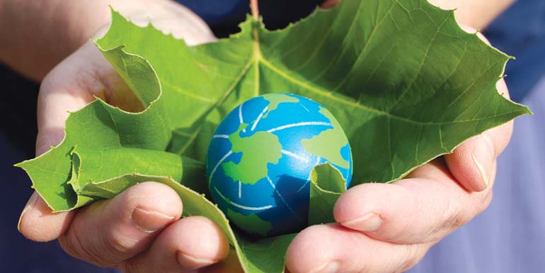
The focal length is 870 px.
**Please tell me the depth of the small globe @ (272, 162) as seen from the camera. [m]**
0.295

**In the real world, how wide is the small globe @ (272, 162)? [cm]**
5.0

